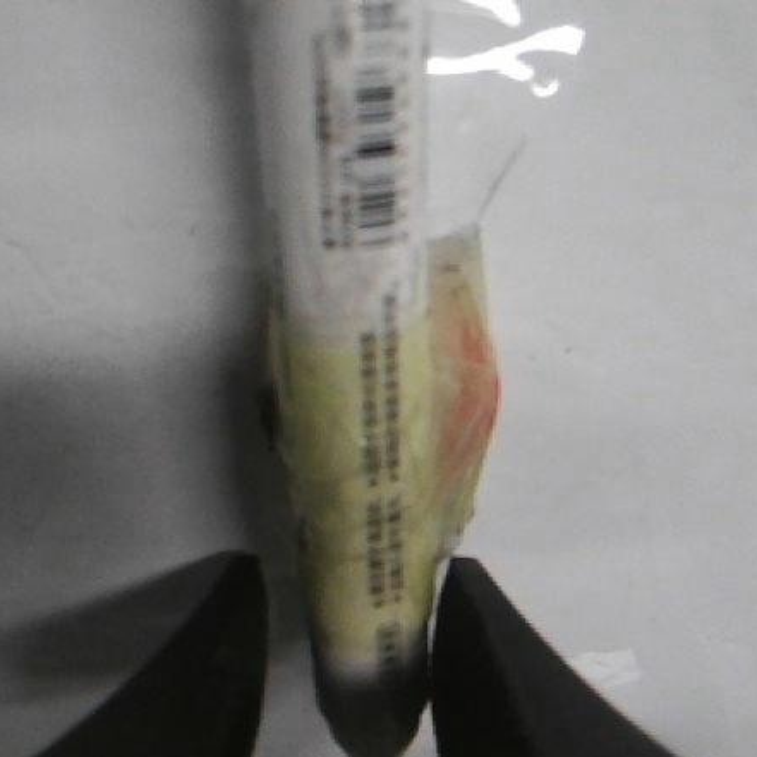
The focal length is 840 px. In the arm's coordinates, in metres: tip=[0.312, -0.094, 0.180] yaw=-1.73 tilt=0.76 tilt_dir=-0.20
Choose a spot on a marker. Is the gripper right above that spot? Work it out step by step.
Marker: at (380, 447)
Going straight down, the gripper lands at: (352, 618)
Offset right in the image ≈ 0.000 m
Offset up in the image ≈ 0.013 m
Image right, in the arm's axes = (cos(yaw), sin(yaw)) = (cos(-1.73), sin(-1.73)) = (-0.159, -0.987)
Image up, in the arm's axes = (-sin(yaw), cos(yaw)) = (0.987, -0.159)
Move = offset right · image right + offset up · image up = 0.000 · (-0.159, -0.987) + 0.013 · (0.987, -0.159) = (0.013, -0.002) m
Goal = tip + move = (0.312, -0.094) + (0.013, -0.002) = (0.325, -0.096) m
Distance to move = √(0.013² + (-0.002)²) = 0.013 m
Lined up (within 0.02 m)? 0.013 < 0.02, so yes
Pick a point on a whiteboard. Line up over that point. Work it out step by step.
Whiteboard: at (697, 431)
Going straight down, the gripper lands at: (352, 618)
Offset right in the image ≈ 0.051 m
Offset up in the image ≈ 0.028 m
Image right, in the arm's axes = (cos(yaw), sin(yaw)) = (cos(-1.73), sin(-1.73)) = (-0.159, -0.987)
Image up, in the arm's axes = (-sin(yaw), cos(yaw)) = (0.987, -0.159)
Move = offset right · image right + offset up · image up = 0.051 · (-0.159, -0.987) + 0.028 · (0.987, -0.159) = (0.020, -0.055) m
Goal = tip + move = (0.312, -0.094) + (0.020, -0.055) = (0.332, -0.149) m
Distance to move = √(0.020² + (-0.055)²) = 0.059 m
Lined up already (within 0.02 m)? 0.059 ≥ 0.02, so no
